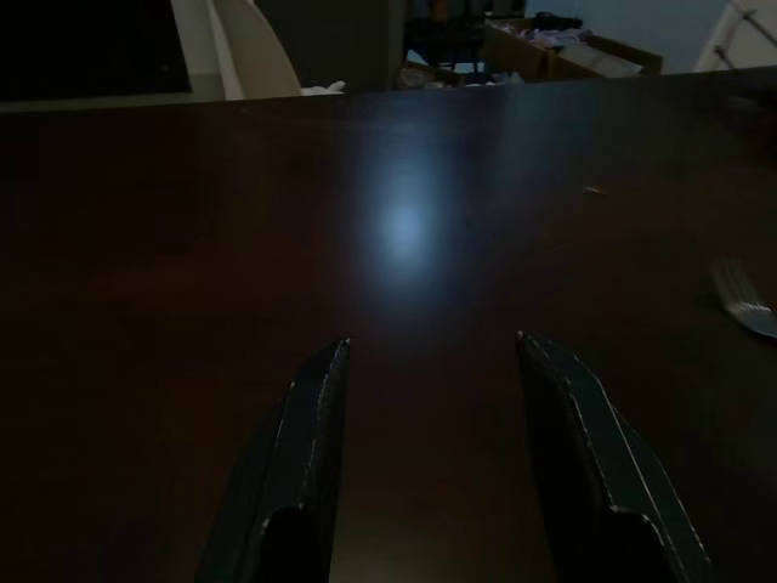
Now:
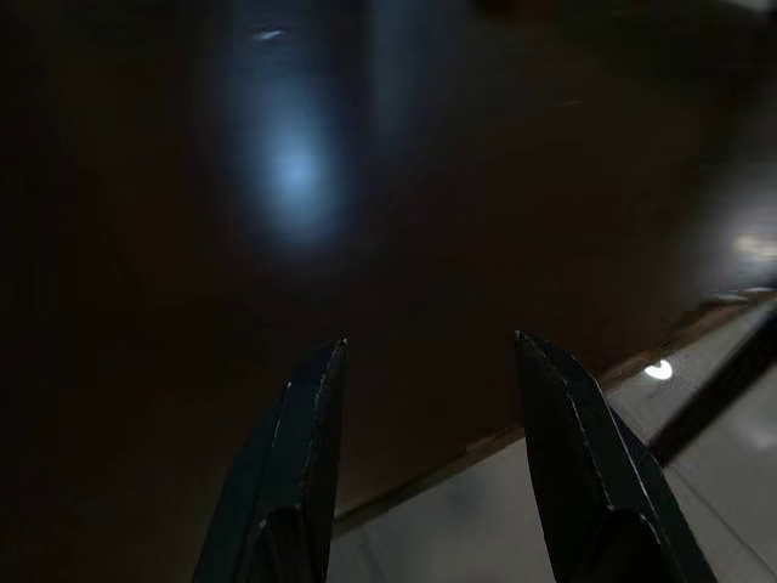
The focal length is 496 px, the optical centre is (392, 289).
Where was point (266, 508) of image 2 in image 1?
on the gripper
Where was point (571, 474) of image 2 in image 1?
on the gripper
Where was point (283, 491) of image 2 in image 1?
on the gripper
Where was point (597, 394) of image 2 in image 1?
on the gripper
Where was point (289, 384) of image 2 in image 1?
on the gripper
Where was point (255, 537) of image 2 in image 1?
on the gripper
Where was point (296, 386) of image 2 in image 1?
on the gripper
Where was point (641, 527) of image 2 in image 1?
on the gripper
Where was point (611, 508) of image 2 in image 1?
on the gripper
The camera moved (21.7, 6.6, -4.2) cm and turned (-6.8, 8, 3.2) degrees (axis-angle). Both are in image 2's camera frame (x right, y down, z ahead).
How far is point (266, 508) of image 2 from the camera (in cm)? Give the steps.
Same point in image 1: it moves with the camera, so can't triangulate
Depth by eye ~ 6.5 cm
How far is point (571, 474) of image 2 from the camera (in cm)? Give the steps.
Same point in image 1: it moves with the camera, so can't triangulate
Depth by eye ~ 7.7 cm
